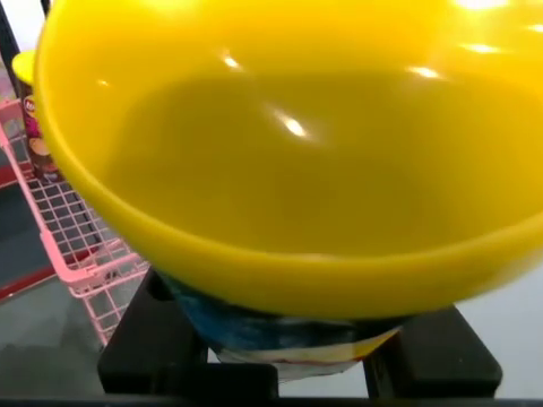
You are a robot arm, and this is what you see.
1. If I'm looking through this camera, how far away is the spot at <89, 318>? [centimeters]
104.0
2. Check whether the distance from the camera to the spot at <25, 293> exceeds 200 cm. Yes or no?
no
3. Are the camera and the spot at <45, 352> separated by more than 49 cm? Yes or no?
yes
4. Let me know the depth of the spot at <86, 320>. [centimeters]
104.3
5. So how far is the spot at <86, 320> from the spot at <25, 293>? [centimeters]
18.9
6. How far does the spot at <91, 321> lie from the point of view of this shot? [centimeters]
103.8
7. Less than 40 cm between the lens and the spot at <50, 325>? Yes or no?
no
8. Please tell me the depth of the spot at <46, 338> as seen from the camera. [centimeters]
99.7
